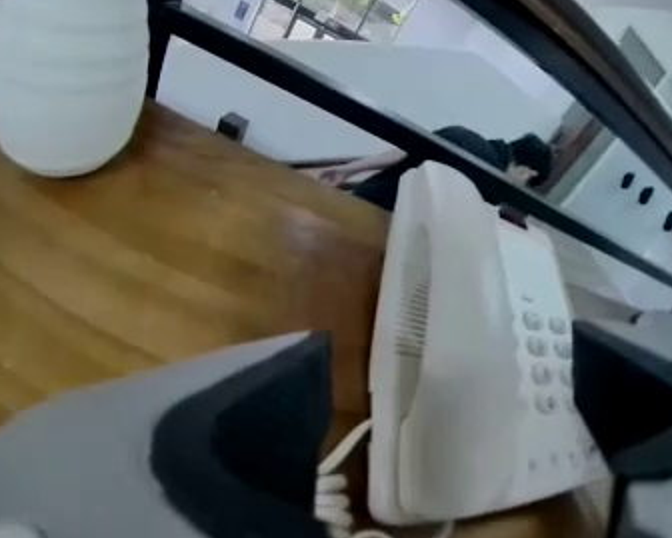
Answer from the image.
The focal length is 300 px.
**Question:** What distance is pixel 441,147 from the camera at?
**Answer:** About 14.8 inches

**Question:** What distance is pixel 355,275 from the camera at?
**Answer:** About 10.9 inches

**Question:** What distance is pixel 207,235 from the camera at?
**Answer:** About 9.4 inches

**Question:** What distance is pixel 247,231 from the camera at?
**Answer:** About 10.2 inches

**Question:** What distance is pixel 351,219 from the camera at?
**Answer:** About 12.9 inches

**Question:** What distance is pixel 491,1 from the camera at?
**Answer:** About 9.0 inches

